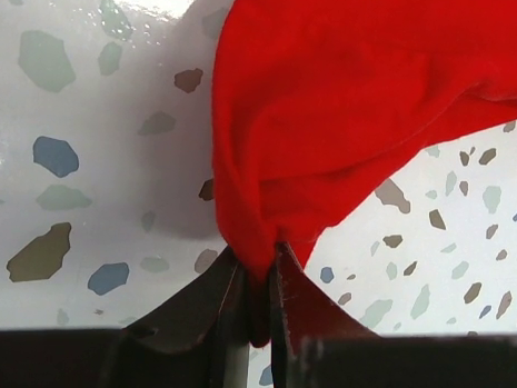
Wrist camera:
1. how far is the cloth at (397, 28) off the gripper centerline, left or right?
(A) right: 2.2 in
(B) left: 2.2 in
A
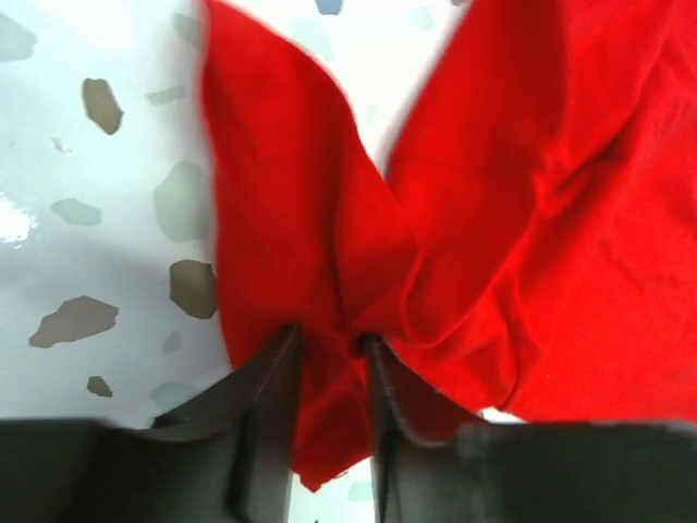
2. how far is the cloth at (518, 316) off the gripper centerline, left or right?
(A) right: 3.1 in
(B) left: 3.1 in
A
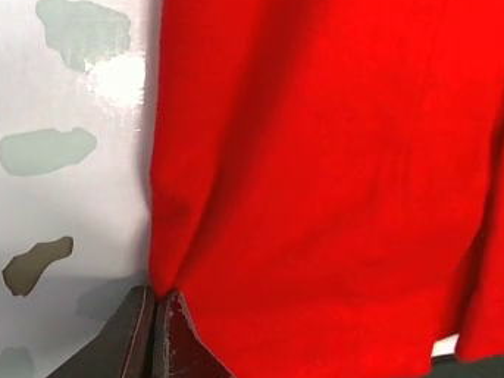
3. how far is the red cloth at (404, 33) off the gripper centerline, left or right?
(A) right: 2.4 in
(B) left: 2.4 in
A
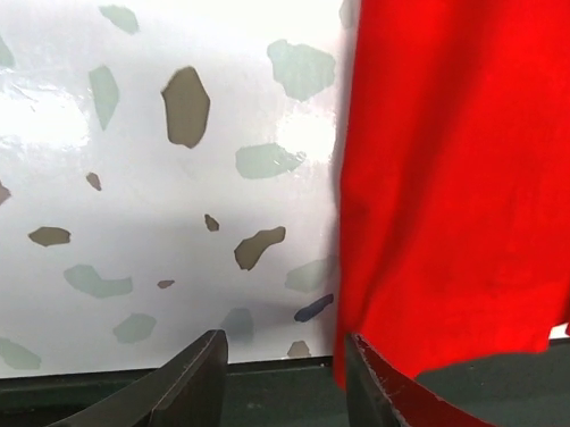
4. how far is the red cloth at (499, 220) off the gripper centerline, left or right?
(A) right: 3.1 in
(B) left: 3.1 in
A
